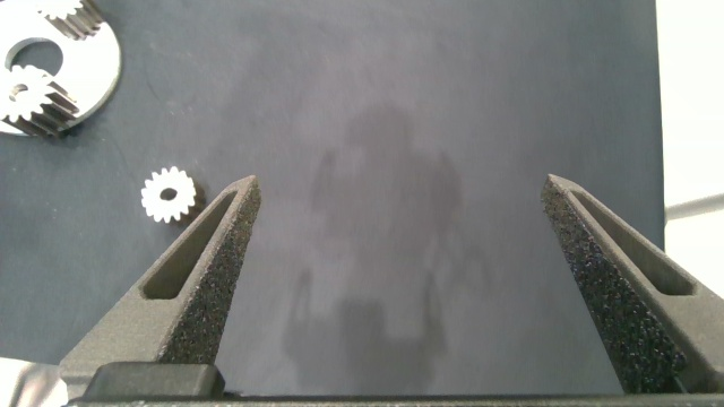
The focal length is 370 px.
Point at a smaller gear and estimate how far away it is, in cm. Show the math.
Location: (172, 201)
Edges: (152, 216), (190, 178)
Size in the image = √((190 - 152)² + (216 - 178)²) = 54 px
Physical size ≈ 4.1 cm
Distance from the camera = focal length · physical size / size in the image = 370 · 4.1 / 54 = 28.1 cm
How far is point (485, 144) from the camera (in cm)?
34.3
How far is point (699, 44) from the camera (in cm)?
38.0
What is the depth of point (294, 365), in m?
0.291
